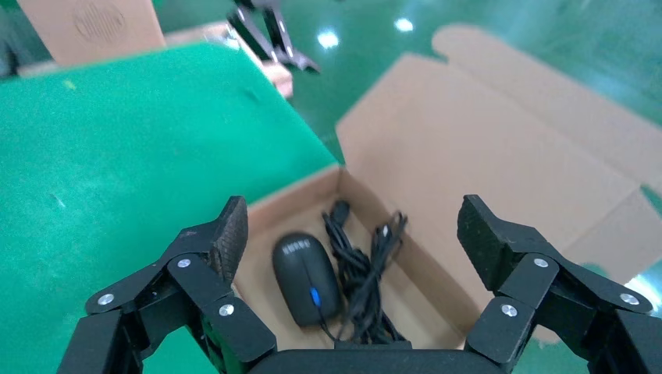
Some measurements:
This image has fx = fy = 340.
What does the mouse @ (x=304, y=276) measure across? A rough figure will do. Approximately 57 millimetres.
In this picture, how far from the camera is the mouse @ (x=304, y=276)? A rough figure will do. Approximately 348 millimetres.
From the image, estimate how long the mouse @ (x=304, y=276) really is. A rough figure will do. Approximately 98 millimetres.
